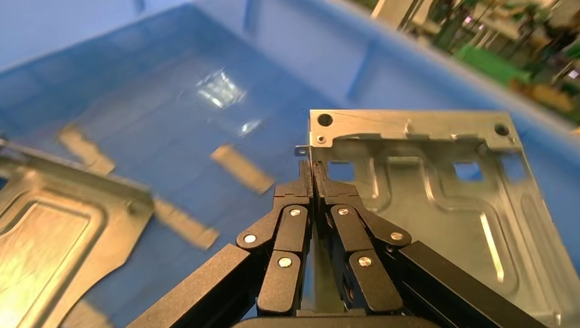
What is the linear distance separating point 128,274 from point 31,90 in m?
0.206

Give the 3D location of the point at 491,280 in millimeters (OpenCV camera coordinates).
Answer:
(100, 58, 152)

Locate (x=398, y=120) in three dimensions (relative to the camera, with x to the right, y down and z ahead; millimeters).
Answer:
(63, -25, 179)

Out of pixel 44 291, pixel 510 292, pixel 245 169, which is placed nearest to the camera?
pixel 510 292

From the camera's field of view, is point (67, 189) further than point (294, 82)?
No

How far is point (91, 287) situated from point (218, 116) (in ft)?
0.606

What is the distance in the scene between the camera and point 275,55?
1.254ft

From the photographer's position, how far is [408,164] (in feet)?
0.601

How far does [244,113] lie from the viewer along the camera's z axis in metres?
0.333

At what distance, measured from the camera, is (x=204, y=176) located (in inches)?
10.98

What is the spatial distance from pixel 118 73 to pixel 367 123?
0.908ft

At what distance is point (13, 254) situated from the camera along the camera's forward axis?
0.690ft

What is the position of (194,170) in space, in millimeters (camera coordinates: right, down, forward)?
(-85, 6, 280)

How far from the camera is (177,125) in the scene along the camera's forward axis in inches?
12.03

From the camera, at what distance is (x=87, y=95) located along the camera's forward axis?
0.303 metres

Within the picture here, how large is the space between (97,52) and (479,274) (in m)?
0.392

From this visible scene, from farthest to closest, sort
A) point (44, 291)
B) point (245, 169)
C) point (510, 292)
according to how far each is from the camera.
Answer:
point (245, 169) > point (44, 291) > point (510, 292)

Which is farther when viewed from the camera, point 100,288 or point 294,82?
point 294,82

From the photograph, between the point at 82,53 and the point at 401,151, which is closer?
the point at 401,151

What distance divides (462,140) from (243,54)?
284 millimetres

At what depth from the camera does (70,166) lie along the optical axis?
0.776 feet

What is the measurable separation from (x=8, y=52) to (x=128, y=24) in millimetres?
118

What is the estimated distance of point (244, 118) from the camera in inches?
12.95
